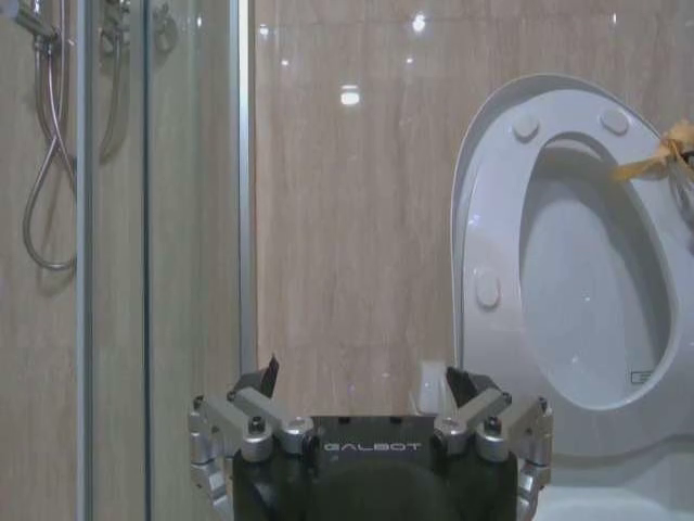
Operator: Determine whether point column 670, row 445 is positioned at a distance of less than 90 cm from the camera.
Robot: yes
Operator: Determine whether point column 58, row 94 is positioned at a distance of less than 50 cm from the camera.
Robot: no
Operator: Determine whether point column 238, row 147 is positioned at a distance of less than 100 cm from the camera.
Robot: yes
